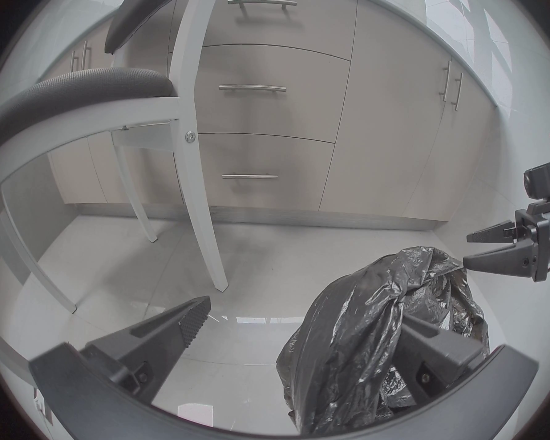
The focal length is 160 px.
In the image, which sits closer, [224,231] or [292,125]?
[292,125]

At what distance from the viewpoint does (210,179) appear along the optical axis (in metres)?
0.45

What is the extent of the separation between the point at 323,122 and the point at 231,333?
55.0 cm

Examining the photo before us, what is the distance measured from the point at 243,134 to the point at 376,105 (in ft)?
1.21

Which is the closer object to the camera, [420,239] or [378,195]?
[378,195]

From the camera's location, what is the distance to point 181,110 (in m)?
0.15

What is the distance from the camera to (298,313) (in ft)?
1.15

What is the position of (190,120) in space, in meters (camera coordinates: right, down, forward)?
(-0.104, -0.122, 0.164)

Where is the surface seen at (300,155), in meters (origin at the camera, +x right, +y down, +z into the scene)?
(0.067, -0.177, 0.414)

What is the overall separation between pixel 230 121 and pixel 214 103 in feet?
0.20

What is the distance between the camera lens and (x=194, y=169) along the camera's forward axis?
0.653 feet

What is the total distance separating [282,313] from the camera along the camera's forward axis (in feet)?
1.14

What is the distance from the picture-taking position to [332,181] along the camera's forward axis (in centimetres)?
46.2

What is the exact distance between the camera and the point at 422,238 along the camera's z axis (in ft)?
2.07

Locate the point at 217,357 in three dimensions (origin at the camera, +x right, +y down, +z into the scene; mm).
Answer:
(-120, 280, 252)

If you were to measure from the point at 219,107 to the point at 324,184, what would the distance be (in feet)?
1.19

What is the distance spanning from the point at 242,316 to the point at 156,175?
1.562 ft

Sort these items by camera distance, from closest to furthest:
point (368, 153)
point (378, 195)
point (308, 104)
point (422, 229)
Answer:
point (308, 104) → point (368, 153) → point (378, 195) → point (422, 229)

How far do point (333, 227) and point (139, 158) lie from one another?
750 millimetres

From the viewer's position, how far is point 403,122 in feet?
1.12

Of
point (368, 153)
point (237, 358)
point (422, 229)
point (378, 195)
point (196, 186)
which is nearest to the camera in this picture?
point (196, 186)

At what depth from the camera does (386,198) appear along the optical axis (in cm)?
50.1
